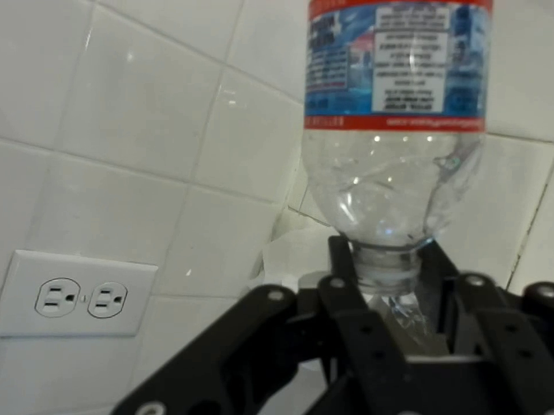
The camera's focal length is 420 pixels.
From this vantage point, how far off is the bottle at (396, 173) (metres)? 0.136 m
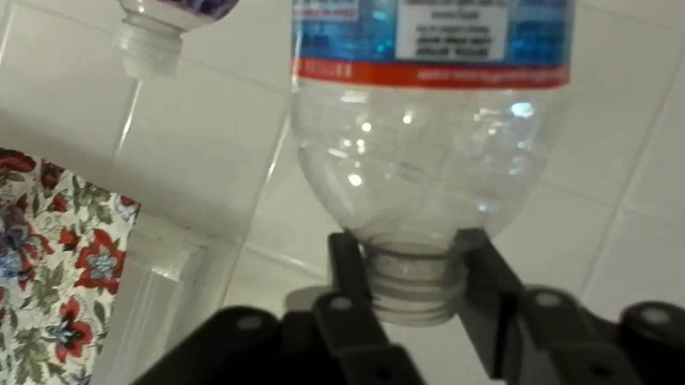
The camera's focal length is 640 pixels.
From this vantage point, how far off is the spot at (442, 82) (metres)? 0.118 m
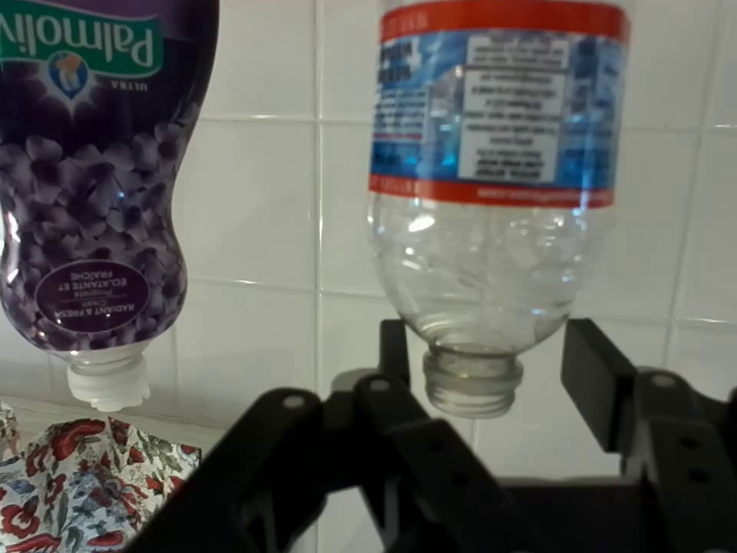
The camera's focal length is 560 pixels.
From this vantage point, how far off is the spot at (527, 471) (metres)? 0.368 m
